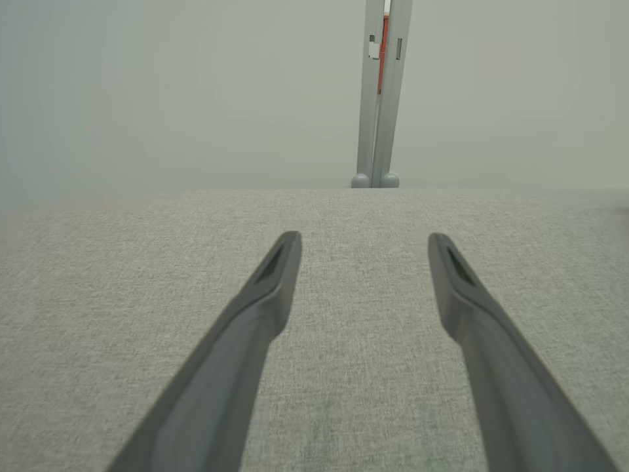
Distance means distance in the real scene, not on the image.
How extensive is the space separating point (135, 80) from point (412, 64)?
0.48 meters

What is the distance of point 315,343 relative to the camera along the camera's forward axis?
18.5 cm

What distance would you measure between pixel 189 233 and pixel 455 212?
0.24 metres

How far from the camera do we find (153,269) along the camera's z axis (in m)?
0.24

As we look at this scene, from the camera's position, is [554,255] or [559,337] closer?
[559,337]

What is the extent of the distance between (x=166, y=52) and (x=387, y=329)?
0.57m

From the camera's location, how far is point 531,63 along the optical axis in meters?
0.55

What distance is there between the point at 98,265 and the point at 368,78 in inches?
20.16

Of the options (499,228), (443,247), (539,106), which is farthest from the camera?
(539,106)

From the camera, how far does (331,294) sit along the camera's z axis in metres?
0.21

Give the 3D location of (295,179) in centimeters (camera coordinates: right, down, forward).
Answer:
(-3.8, -11.9, 67.6)

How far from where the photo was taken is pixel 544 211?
0.30 meters

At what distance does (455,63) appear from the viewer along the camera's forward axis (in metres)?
0.55

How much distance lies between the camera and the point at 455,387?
0.521 ft

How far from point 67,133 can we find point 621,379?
2.606 ft

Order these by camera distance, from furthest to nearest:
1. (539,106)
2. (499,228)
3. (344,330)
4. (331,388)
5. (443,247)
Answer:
(539,106)
(499,228)
(344,330)
(331,388)
(443,247)

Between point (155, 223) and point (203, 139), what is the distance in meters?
0.37

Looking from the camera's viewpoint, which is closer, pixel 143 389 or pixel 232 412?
pixel 232 412

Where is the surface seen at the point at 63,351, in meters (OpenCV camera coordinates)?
(-0.139, 0.064, 0.191)

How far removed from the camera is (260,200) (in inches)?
12.91

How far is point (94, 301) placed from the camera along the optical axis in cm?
22.1

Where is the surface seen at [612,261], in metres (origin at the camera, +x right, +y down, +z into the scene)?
(0.244, 0.022, 0.232)

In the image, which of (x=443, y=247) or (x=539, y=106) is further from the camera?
(x=539, y=106)
